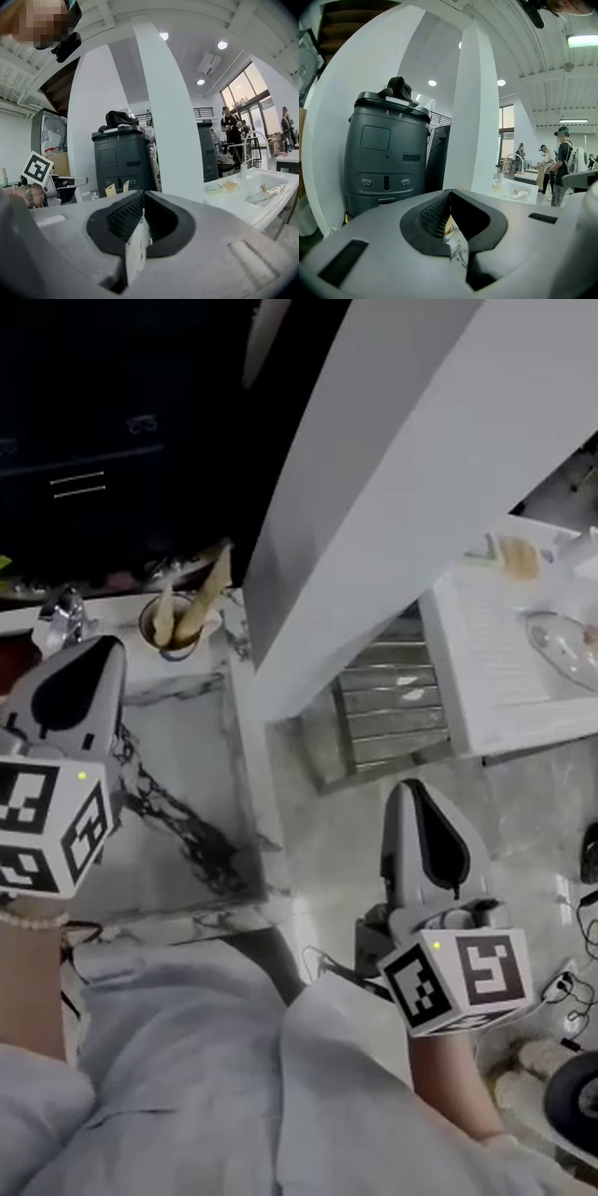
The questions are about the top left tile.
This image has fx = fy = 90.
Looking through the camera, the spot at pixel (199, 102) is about 590 centimetres away.
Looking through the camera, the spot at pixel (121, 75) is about 380 centimetres away.
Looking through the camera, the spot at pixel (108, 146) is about 74 centimetres away.
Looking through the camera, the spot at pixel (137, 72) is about 381 centimetres away.
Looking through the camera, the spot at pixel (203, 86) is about 523 centimetres away.
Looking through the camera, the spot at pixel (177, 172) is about 40 centimetres away.
